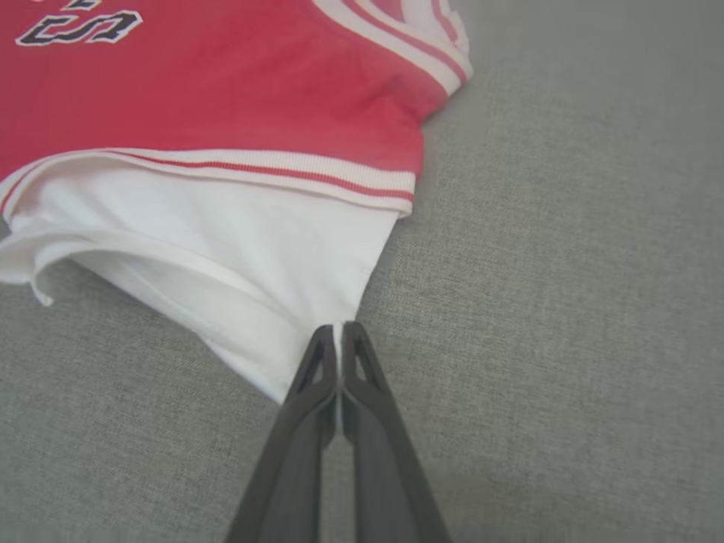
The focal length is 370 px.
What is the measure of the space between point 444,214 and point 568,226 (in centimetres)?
4.7

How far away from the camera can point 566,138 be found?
0.534 ft

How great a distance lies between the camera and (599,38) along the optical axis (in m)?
0.191

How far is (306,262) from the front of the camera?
0.129 meters

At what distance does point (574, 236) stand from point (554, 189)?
21 millimetres

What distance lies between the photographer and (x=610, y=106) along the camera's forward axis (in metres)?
0.173

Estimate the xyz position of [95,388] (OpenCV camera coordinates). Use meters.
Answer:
(-0.090, 0.040, 0.117)

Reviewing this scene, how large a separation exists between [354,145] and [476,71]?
7.5 centimetres

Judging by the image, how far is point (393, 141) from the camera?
0.477 ft

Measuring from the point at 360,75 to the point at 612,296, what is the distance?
0.126 m

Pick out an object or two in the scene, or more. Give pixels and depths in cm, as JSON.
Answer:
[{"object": "white sleeve", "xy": [214, 249], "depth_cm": 12.5}]

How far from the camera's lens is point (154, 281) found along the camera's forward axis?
4.78 inches

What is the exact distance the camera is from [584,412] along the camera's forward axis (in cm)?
12.4

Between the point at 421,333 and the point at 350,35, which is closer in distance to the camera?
the point at 421,333

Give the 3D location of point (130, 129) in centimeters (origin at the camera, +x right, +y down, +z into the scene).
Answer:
(-9.3, -5.7, 14.2)

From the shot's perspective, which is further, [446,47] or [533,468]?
[446,47]

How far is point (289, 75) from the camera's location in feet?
0.498
